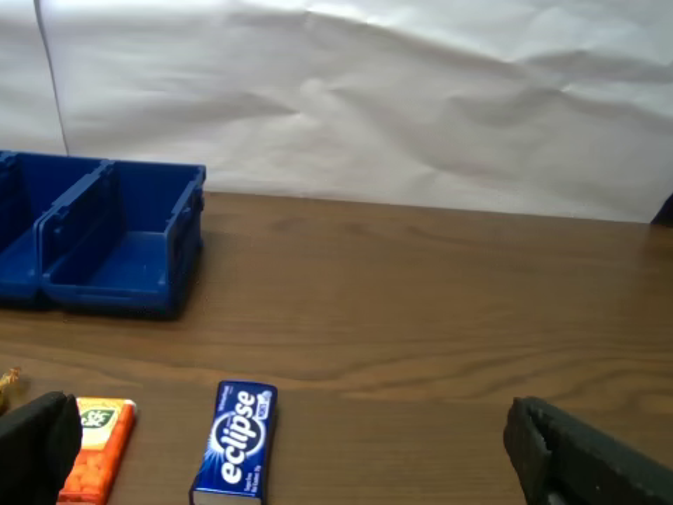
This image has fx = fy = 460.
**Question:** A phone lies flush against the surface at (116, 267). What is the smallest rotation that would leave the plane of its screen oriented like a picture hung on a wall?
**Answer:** 87°

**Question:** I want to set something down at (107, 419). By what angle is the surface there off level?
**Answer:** 1°

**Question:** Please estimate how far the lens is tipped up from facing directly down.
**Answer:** 61°

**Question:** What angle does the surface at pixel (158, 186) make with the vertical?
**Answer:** 2°

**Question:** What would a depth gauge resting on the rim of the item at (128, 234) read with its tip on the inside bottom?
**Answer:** 8cm

